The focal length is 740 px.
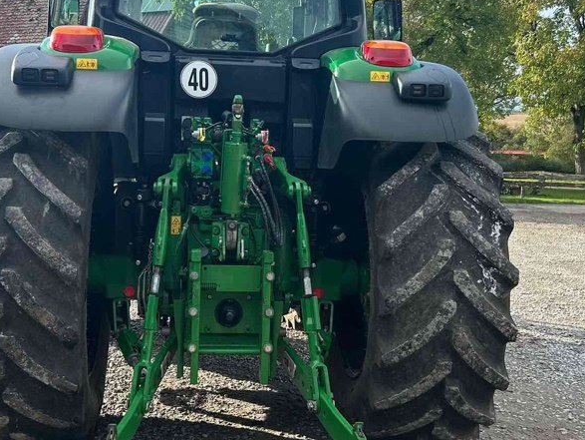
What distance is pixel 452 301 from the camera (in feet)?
9.46

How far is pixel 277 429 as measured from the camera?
3.53m

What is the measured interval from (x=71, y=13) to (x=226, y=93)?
4.28 feet

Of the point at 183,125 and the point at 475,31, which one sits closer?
the point at 183,125

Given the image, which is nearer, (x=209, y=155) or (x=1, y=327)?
(x=1, y=327)

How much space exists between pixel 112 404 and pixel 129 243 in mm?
858

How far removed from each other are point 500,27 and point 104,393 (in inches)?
794

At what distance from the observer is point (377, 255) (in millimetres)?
2969

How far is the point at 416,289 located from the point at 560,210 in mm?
17860

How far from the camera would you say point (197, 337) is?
9.56 feet

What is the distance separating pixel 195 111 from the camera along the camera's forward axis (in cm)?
334

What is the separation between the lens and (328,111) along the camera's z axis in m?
3.25

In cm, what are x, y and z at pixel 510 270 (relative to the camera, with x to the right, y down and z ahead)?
(86, 20, 297)

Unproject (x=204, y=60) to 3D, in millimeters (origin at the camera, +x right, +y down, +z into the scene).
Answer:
(-393, -714, 3258)

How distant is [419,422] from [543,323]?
3.72 metres

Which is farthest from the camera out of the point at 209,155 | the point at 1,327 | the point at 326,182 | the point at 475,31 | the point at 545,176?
the point at 545,176

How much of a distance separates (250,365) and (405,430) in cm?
175

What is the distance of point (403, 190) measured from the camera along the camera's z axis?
9.87 ft

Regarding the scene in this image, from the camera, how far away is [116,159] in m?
3.31

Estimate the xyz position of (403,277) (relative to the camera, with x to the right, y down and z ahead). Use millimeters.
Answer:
(430, 224, 2903)

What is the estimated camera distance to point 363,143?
11.0ft

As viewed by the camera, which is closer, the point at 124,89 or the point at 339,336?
the point at 124,89

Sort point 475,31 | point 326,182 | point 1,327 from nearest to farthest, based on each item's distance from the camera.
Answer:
1. point 1,327
2. point 326,182
3. point 475,31
